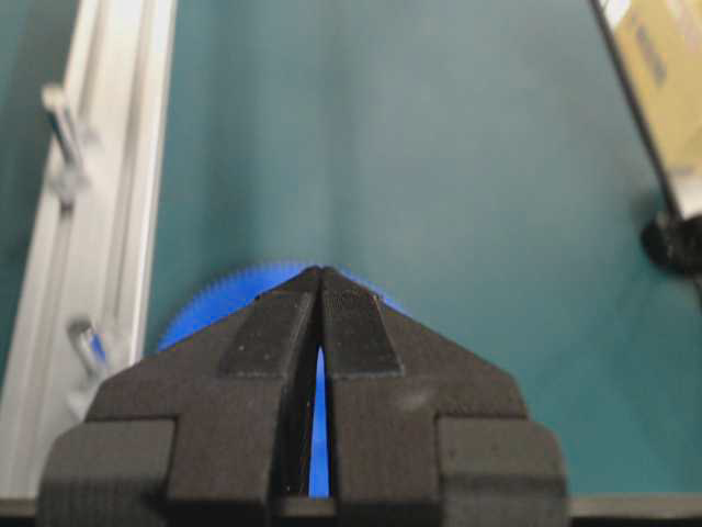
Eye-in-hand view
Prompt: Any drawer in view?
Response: no

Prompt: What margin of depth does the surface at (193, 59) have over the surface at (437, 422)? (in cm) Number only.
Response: 37.9

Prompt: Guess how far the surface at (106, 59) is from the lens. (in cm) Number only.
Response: 44.3

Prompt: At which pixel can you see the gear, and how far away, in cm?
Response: (210, 306), 35.3 centimetres

